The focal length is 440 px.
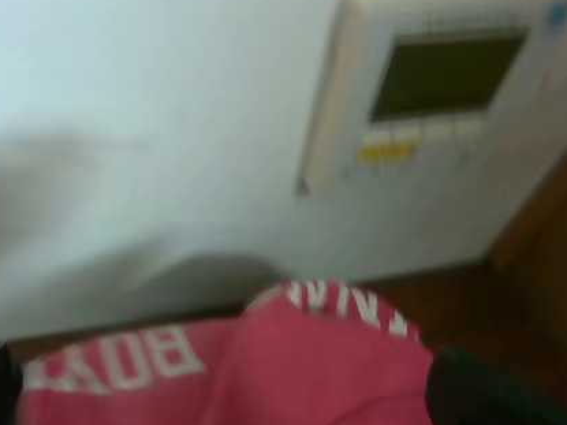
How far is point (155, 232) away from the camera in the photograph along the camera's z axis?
0.288 metres

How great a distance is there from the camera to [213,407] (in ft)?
0.708

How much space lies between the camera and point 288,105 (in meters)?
0.244

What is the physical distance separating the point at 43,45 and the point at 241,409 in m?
0.190

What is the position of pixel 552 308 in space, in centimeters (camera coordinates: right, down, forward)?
(23.1, 8.3, 42.0)

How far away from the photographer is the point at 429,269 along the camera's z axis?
443 millimetres

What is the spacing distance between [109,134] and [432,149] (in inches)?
7.69

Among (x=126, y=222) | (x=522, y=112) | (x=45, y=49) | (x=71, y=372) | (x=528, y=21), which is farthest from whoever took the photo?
(x=522, y=112)

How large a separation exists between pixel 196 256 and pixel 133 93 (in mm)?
145

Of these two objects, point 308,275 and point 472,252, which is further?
point 472,252

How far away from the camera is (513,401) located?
76 millimetres

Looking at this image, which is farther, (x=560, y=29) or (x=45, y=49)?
(x=560, y=29)

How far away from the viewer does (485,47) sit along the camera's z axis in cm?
23.9

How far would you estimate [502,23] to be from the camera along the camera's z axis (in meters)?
0.232

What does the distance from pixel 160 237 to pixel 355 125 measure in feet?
0.474

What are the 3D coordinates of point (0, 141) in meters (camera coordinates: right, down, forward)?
(-0.140, -0.035, 0.202)

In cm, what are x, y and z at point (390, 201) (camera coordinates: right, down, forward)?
(7.5, -0.8, 33.1)

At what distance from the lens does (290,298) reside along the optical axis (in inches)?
9.68

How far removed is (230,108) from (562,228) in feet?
1.023

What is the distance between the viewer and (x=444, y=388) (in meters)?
0.096

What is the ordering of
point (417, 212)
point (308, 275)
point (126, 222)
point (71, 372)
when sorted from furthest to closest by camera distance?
point (308, 275) > point (417, 212) > point (126, 222) > point (71, 372)

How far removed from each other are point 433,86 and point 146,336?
0.206 metres

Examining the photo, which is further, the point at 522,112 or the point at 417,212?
the point at 417,212
